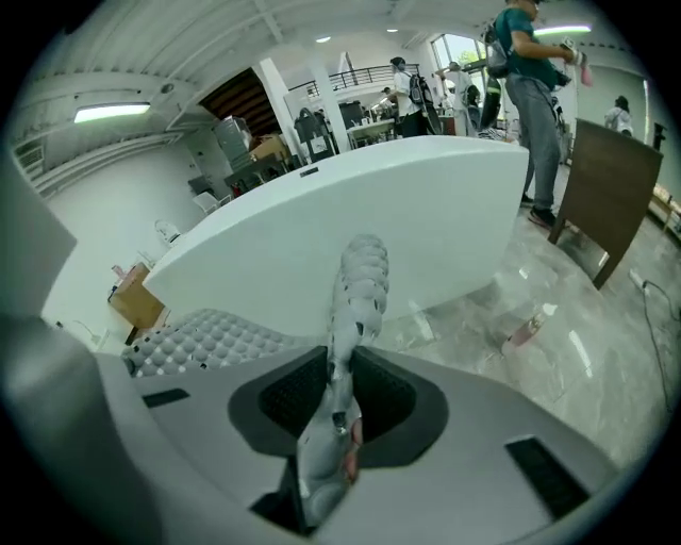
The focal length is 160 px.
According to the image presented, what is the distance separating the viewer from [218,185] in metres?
3.542

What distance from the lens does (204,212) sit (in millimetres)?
2127

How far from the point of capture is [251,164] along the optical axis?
2.094 m

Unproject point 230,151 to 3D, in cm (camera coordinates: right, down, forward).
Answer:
(-215.7, -226.7, 234.3)

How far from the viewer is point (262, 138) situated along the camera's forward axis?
7.638ft

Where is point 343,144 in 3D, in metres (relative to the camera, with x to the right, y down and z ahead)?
(0.036, -2.121, 2.350)

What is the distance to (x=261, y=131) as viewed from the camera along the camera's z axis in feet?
10.013

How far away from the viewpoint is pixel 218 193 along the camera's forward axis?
363.2 cm

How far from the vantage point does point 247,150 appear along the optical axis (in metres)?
2.393

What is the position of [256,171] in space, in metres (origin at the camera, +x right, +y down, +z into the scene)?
(-1.356, -1.550, 2.188)

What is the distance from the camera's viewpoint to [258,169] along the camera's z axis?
7.113 feet

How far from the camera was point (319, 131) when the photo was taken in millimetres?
2272
